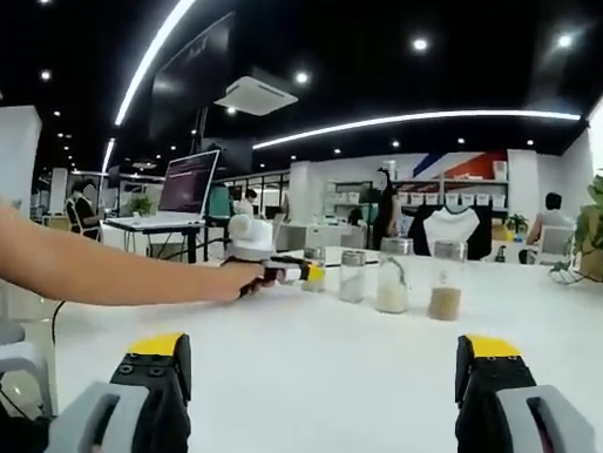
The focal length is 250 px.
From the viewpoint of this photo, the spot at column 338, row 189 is 220.7 inches away.
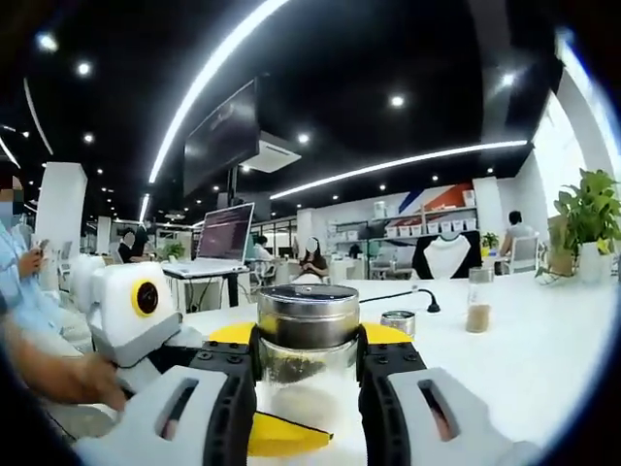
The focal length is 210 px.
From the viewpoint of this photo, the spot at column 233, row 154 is 26.2 inches away.
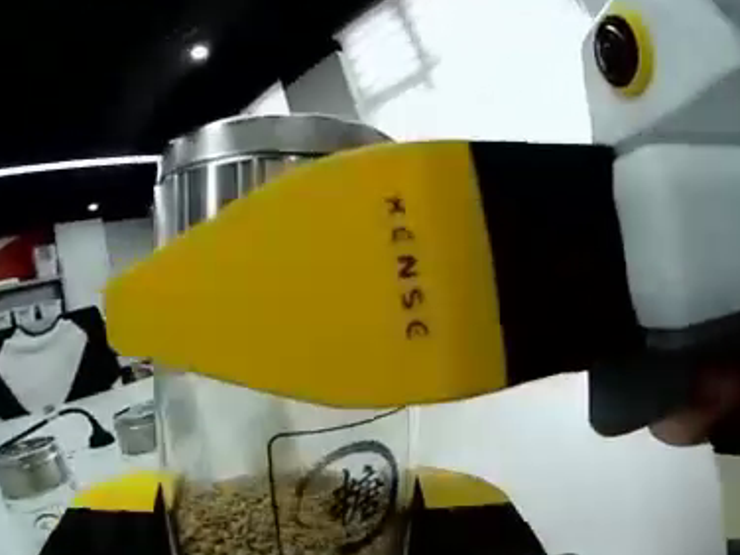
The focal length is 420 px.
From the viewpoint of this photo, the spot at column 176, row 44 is 101.5 inches away.
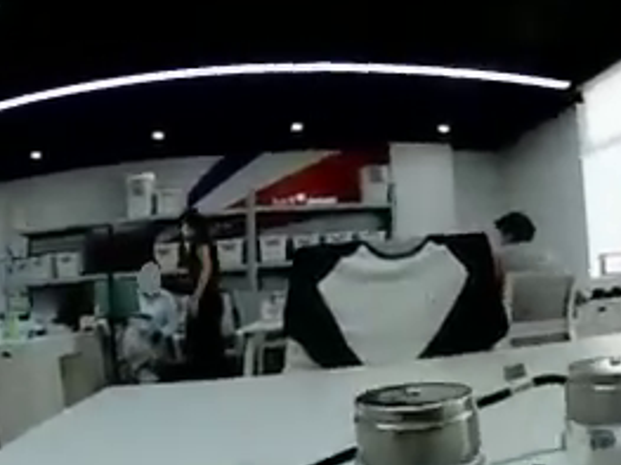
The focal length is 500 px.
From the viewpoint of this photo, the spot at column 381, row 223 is 199.1 inches away.
